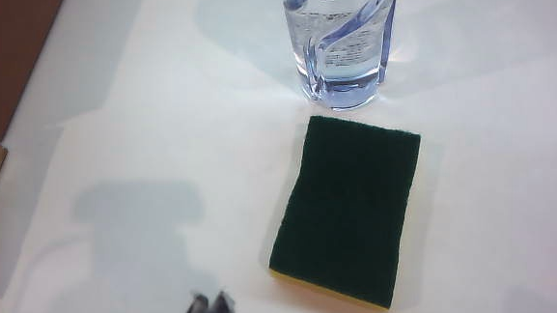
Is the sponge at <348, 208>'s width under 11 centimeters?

Yes

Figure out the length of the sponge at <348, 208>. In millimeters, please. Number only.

99

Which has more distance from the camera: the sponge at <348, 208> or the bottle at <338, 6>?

sponge

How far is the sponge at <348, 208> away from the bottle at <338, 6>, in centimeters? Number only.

12

